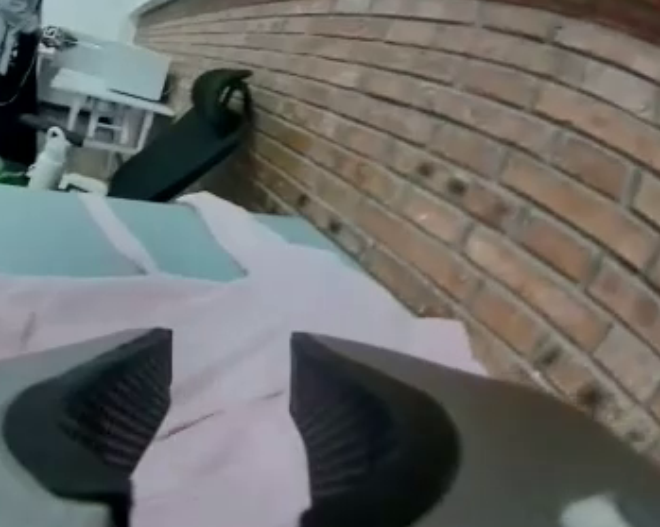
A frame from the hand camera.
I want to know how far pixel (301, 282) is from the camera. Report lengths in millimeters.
383 millimeters.

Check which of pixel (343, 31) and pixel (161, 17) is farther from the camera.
Pixel (161, 17).

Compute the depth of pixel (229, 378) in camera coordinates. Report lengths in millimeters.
218 millimeters.

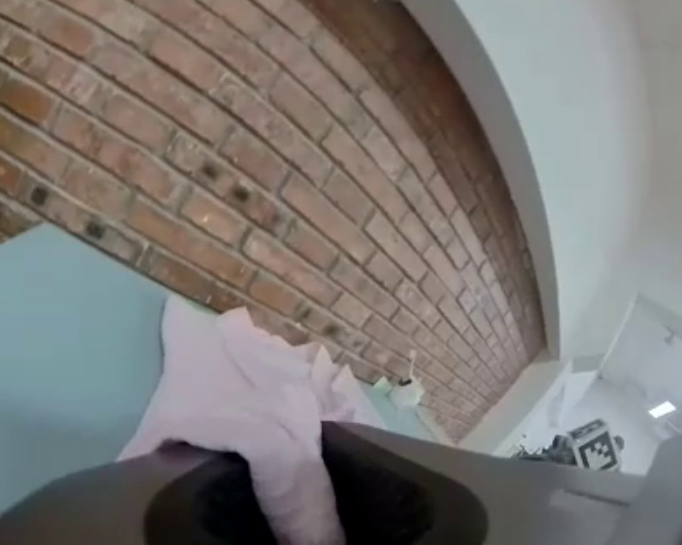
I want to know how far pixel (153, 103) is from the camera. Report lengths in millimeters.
294 millimeters.

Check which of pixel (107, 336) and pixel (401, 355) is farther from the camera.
Pixel (401, 355).

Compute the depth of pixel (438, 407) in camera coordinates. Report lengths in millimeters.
1053 millimeters.

